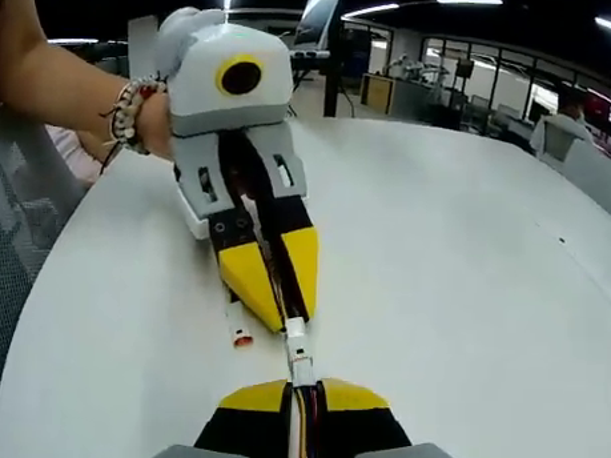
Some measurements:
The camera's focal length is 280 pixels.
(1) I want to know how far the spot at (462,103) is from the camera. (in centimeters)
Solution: 385.1 cm
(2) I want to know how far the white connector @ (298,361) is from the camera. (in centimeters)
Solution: 12.6 cm
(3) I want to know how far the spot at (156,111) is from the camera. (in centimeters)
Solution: 18.4 cm
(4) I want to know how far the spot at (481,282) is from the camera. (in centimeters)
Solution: 19.2 cm
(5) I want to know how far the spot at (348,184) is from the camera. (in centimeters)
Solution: 31.2 cm
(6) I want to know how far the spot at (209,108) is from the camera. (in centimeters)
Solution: 14.6 cm
